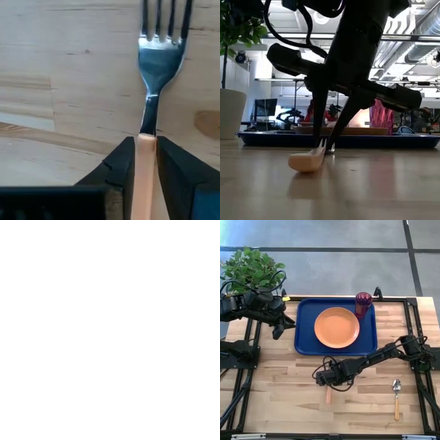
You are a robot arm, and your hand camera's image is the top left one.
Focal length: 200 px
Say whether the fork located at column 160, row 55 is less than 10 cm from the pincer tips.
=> yes
